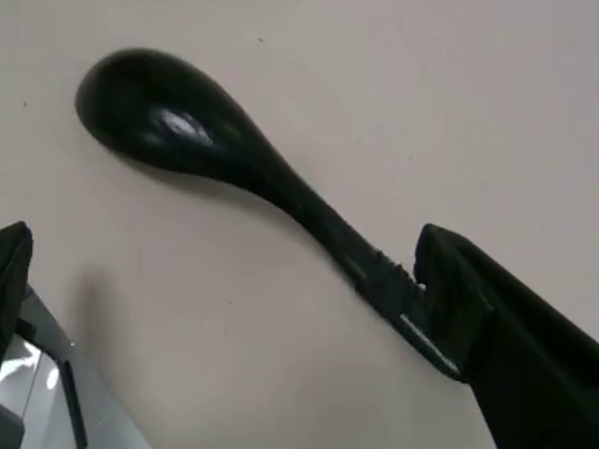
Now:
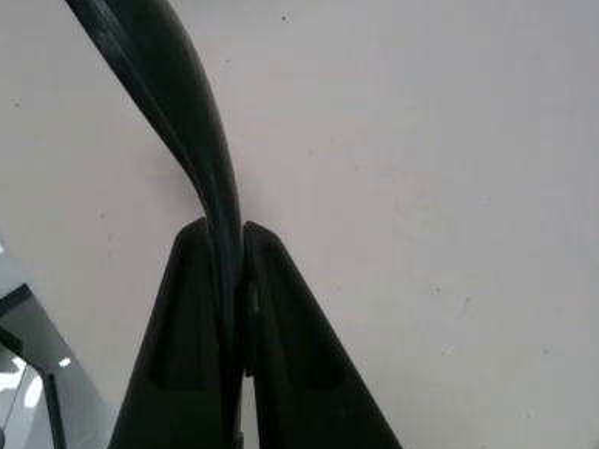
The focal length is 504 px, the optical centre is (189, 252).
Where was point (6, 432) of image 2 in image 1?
[25, 422]
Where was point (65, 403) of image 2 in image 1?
[81, 390]
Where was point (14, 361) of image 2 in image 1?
[27, 347]
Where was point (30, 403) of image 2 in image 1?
[47, 389]
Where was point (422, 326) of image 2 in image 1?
hidden
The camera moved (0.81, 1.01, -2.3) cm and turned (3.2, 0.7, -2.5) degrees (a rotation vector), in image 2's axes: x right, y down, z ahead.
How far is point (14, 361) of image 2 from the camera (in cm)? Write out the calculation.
Same point in image 1: (27, 347)
Lens distortion: small
With the camera's turn undone = (27, 347) rotated by (-3.2, -0.7, 2.5) degrees = (14, 369)
Disparity in y = 369 − 361 = 8 px, too small to triangulate
Depth ≈ 70.2 cm
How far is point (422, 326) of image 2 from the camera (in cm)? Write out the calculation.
Same point in image 1: hidden, so can't triangulate
Depth ≈ 20.5 cm
